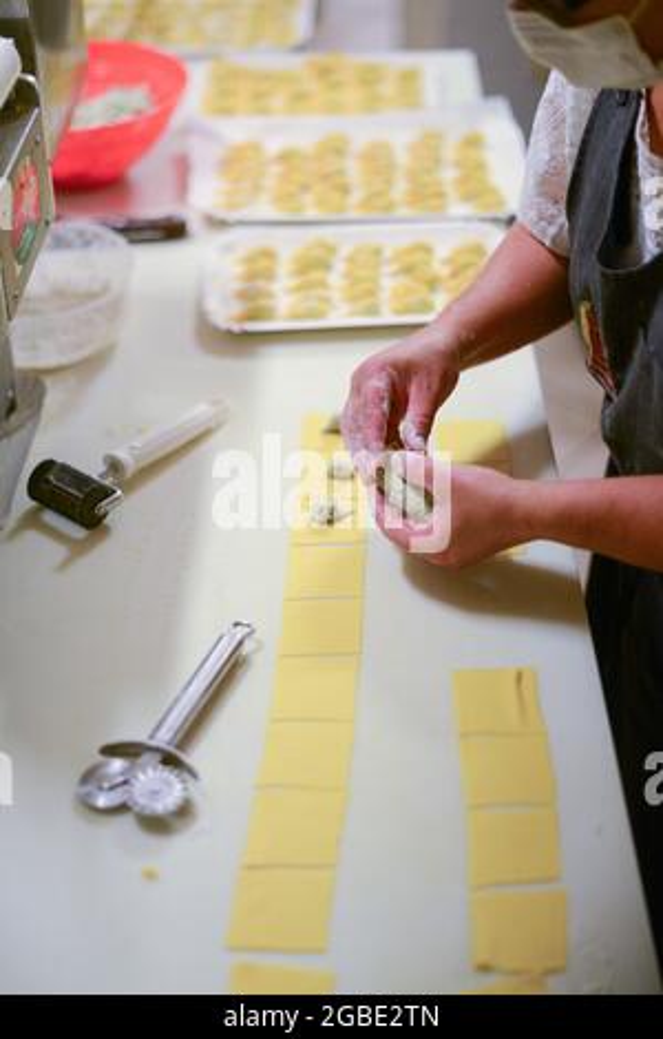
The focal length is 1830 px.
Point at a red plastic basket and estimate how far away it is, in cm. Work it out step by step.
Pixel: (127, 133)
Opposite edges: (76, 186), (155, 49)
Size in the image = sqrt((155 - 76)^2 + (186 - 49)^2) = 158 px
True size: about 17.3 cm
Distance from the camera = focal length * true size / size in the image = 1830 * 17.3 / 158 = 200.4 cm
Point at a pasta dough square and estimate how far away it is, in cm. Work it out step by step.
Pixel: (281, 909)
Opposite edges: (230, 922), (332, 898)
Size in the image = sqrt((332 - 230)^2 + (922 - 898)^2) = 105 px
True size: about 7.3 cm
Distance from the camera = focal length * true size / size in the image = 1830 * 7.3 / 105 = 127.2 cm
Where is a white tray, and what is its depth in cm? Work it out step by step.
Pixel: (356, 133)
Opposite edges: (193, 169), (520, 147)
Size in the image = sqrt((520 - 193)^2 + (169 - 147)^2) = 328 px
True size: about 38.0 cm
Distance from the camera = focal length * true size / size in the image = 1830 * 38.0 / 328 = 212.0 cm
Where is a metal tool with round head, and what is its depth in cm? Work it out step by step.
Pixel: (160, 752)
Opposite edges: (111, 810), (250, 624)
Size in the image = sqrt((250 - 111)^2 + (810 - 624)^2) = 232 px
True size: about 17.0 cm
Distance from the camera = focal length * true size / size in the image = 1830 * 17.0 / 232 = 134.1 cm
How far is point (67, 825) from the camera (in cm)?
132.3
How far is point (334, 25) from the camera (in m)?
2.702
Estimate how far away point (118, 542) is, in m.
1.535
